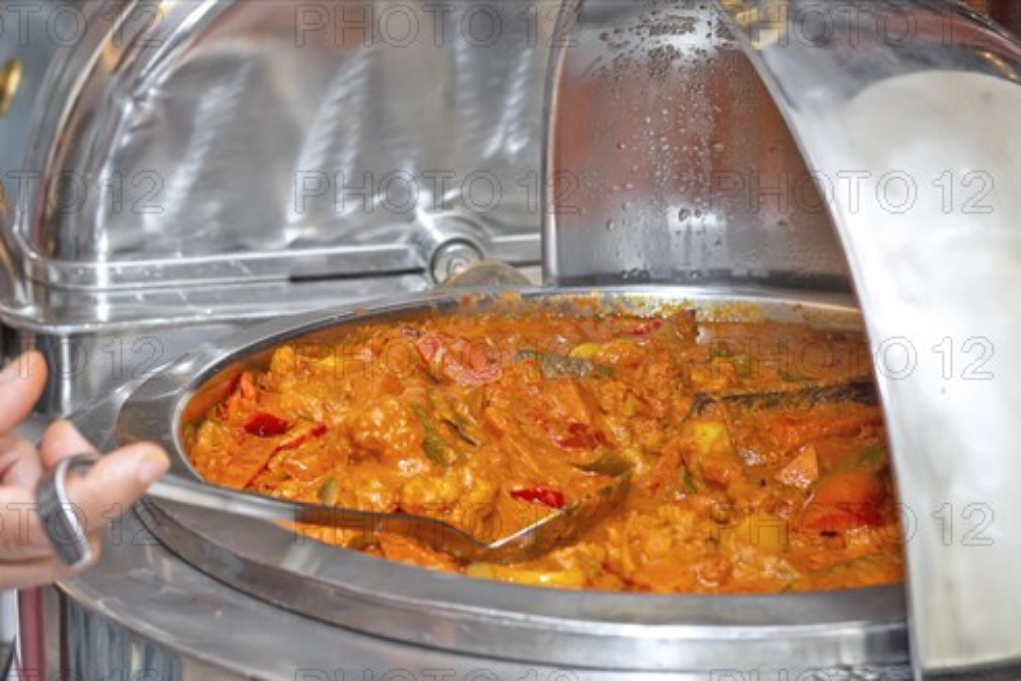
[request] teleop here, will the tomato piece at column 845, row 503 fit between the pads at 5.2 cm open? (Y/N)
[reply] Y.
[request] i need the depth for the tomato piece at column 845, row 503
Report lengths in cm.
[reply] Around 114.6 cm.
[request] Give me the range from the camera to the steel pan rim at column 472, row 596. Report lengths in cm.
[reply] Around 98.2 cm.
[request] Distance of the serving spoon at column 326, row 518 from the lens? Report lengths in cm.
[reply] Around 106.5 cm.
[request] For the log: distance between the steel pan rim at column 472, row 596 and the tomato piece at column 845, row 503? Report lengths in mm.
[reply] Around 240 mm.
